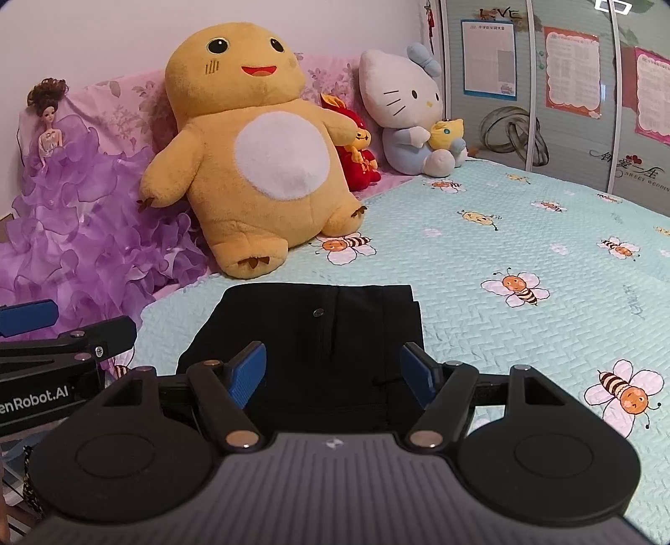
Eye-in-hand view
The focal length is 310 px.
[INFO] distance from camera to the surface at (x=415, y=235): 73.5 centimetres
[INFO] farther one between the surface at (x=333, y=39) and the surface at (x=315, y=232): the surface at (x=333, y=39)
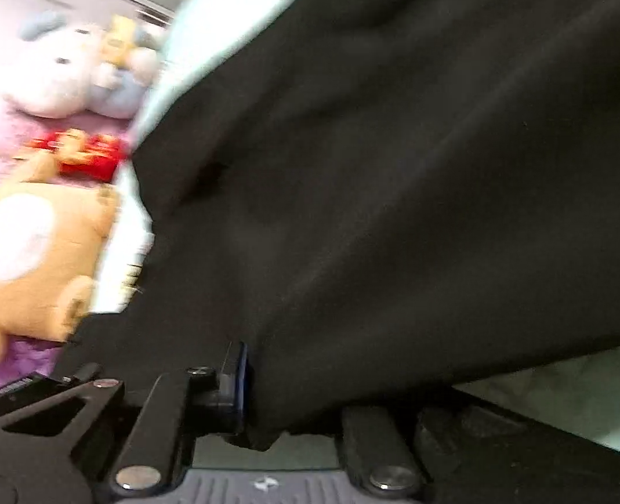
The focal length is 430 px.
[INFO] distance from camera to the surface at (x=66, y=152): 109.6 centimetres
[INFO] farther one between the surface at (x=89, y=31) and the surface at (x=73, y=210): the surface at (x=89, y=31)
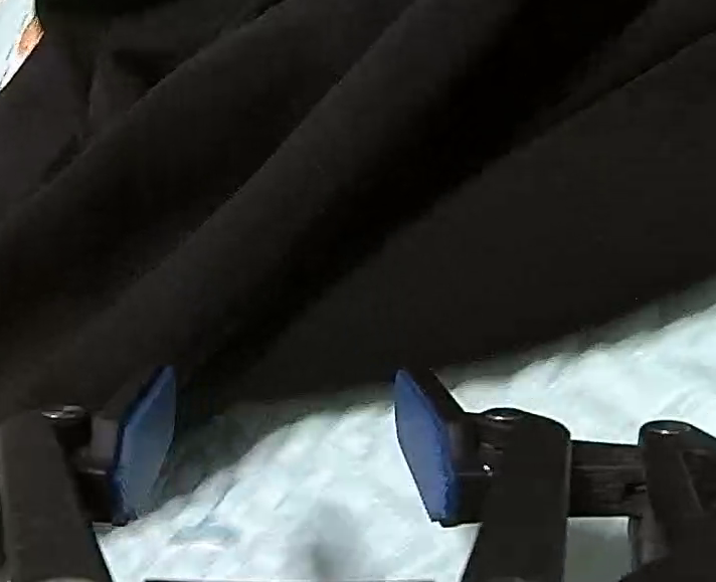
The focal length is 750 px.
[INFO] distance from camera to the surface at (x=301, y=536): 17.0 centimetres
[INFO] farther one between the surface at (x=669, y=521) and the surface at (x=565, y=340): the surface at (x=565, y=340)
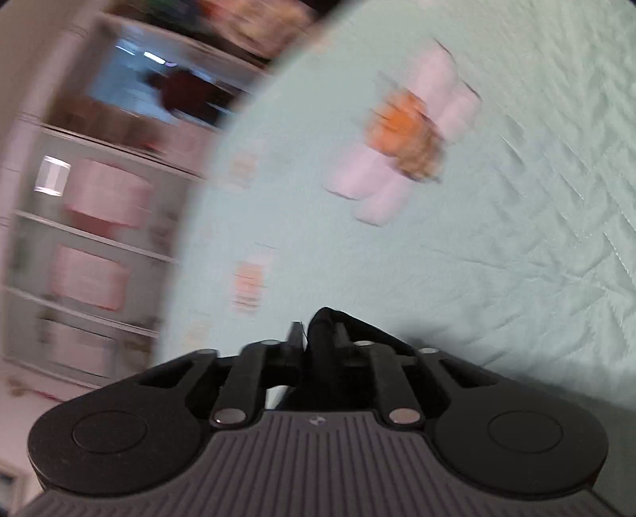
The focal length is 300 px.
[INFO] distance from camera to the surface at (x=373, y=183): 24.8 centimetres
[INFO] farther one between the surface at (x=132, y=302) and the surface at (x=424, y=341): the surface at (x=132, y=302)
